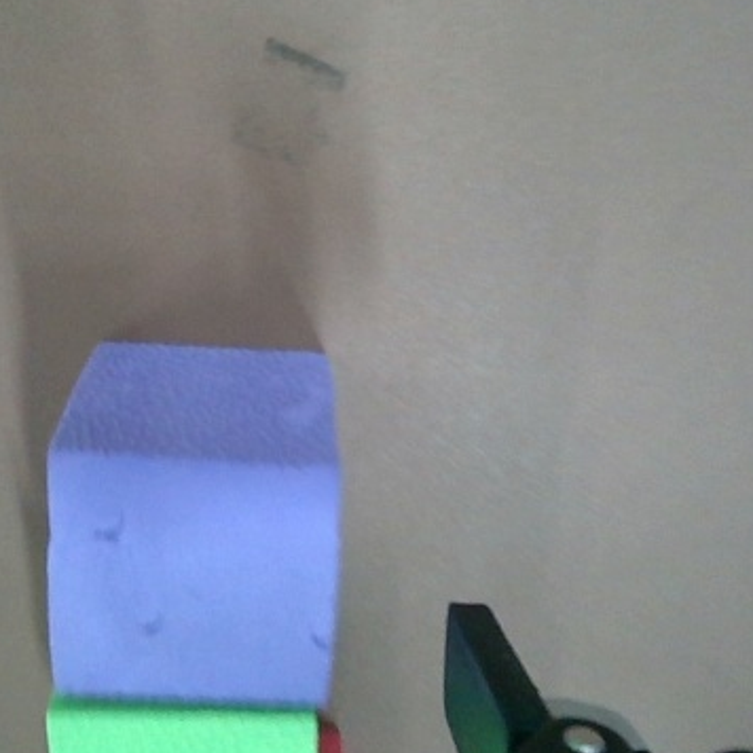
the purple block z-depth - 0.16 m
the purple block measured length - 0.08 m
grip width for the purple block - 0.06 m
